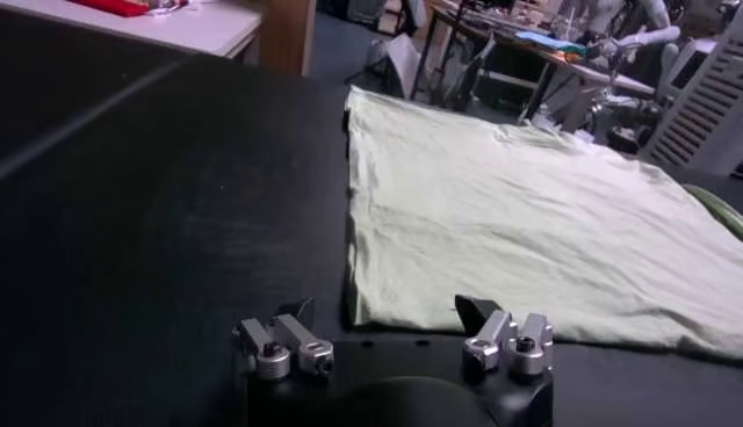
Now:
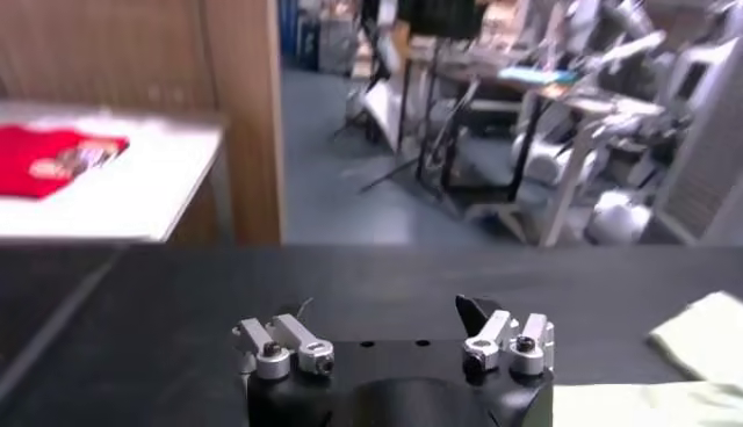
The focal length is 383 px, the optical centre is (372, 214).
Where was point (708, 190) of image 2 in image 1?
[672, 162]
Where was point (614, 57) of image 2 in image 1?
[632, 42]
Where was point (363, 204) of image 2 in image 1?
hidden
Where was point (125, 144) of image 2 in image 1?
[185, 2]
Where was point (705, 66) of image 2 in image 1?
[703, 58]
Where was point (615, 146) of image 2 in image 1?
[617, 135]
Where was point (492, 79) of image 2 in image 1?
[510, 40]
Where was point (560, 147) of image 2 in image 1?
[562, 125]
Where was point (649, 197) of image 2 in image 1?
hidden
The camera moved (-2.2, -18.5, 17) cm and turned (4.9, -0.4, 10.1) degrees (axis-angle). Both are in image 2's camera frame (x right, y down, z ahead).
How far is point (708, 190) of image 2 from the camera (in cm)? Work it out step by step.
Match in image 1: (672, 162)
Lens distortion: small
Corrected for the turn = (672, 162) rotated by (-4.9, 0.4, -10.1) degrees = (661, 143)
Disparity in x = 661 - 708 = -47 px
Pixels from centre = 661 - 372 = 289 px
Depth = (focal length * move right - pixels from centre * move ahead) / disparity = (383 * (-2.2) - 289 * 17) / (-47) = (-842.6 - 4913) / (-47) = -5755.6 / (-47) = 122.5 cm
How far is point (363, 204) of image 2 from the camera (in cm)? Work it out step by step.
Match in image 1: hidden, so can't triangulate
Depth by eye: about 228.7 cm
